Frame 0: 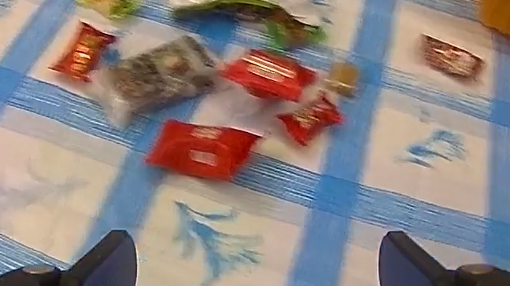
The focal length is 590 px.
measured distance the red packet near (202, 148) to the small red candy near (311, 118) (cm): 7.7
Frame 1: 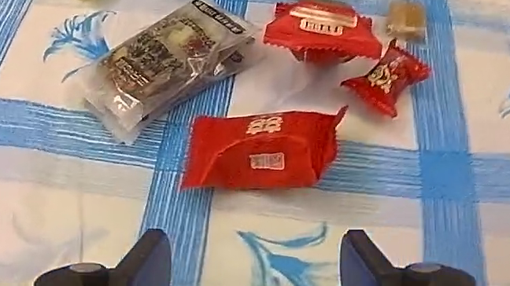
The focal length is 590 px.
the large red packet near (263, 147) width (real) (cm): 3.1
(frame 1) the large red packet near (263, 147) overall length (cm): 6.3
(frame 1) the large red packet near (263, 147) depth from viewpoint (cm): 23.5
